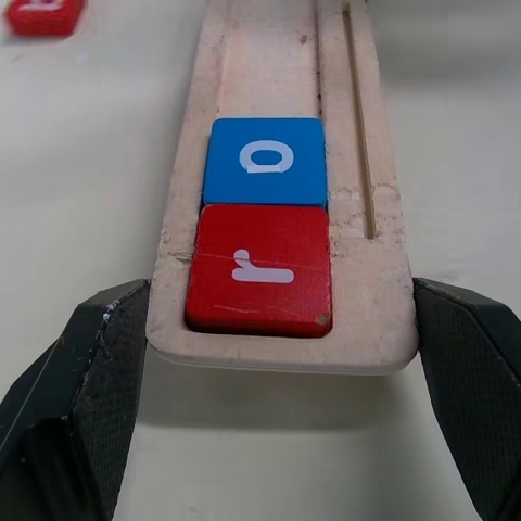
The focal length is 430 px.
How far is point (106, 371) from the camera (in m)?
0.071
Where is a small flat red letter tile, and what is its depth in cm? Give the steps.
Location: (46, 16)
Opposite edges: (4, 18), (79, 18)
Apparent size = 79 - 4 = 75 px
True size ≈ 3.2 cm
Distance = focal length · true size / apparent size = 430 · 3.2 / 75 = 18.3 cm
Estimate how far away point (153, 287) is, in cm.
9.8
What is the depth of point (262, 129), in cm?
11.7
